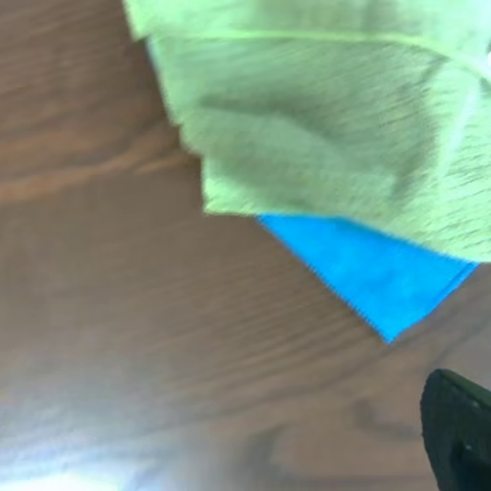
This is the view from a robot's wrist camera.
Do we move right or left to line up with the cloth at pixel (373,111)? The cloth at pixel (373,111) lies to the gripper's right.
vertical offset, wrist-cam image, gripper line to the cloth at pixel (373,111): Aligning the fingers with the cloth at pixel (373,111), as seen in the wrist camera, takes a vertical move of 1.3 in up.
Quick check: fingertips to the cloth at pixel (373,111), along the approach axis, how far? The fingertips would come level with the cloth at pixel (373,111) after a forward move of 8.1 in.
